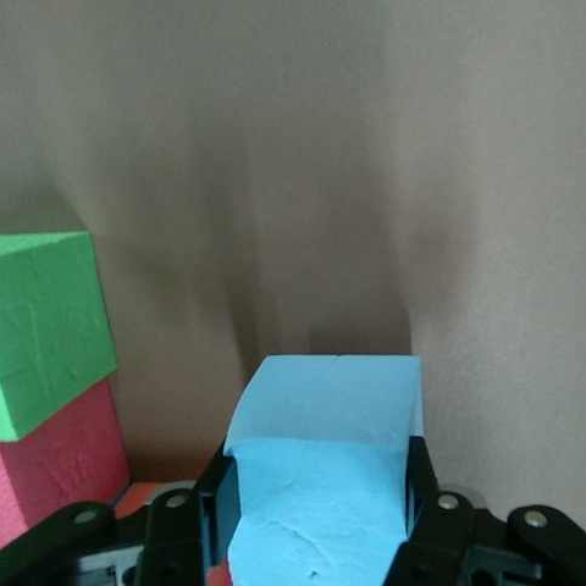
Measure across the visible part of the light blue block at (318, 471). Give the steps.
Physical size ≈ 4.7 cm
Endpoints: (239, 471), (404, 471)
Size in the image = 404 - 239 = 165 px
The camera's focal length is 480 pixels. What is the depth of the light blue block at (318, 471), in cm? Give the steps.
Distance = focal length * physical size / size in the image = 480 * 4.7 / 165 = 13.7 cm
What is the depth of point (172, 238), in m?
0.192
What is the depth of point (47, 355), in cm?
17.0
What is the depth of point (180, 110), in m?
0.176
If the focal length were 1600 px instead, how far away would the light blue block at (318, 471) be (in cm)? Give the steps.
Distance = focal length * physical size / size in the image = 1600 * 4.7 / 165 = 45.6 cm
